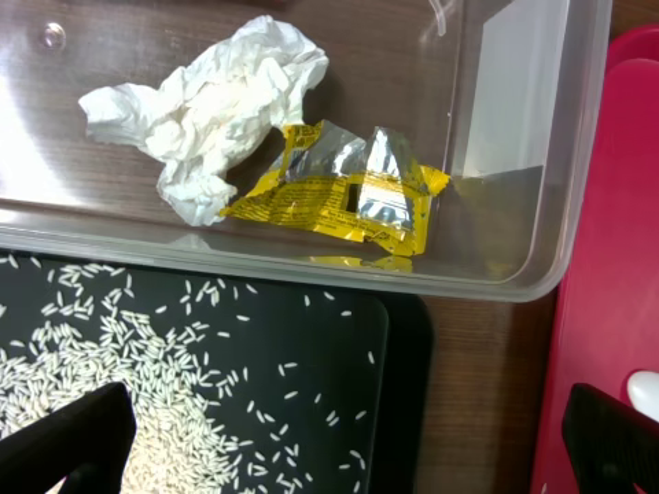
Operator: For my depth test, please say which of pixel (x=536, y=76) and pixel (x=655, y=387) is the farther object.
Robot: Pixel (x=655, y=387).
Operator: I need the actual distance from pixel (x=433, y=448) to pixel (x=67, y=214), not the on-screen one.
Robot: 0.225m.
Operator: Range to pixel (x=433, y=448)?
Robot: 0.247m.
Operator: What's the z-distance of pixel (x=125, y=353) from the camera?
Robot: 0.219m.
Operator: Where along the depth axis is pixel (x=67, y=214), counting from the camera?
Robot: 0.217m.
